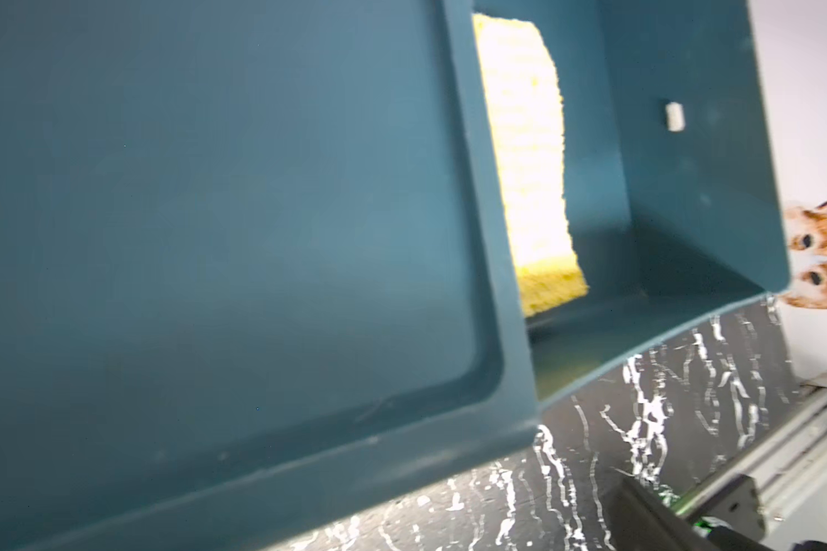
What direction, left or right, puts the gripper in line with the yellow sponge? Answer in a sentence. I'm going with right.
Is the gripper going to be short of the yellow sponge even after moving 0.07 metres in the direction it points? yes
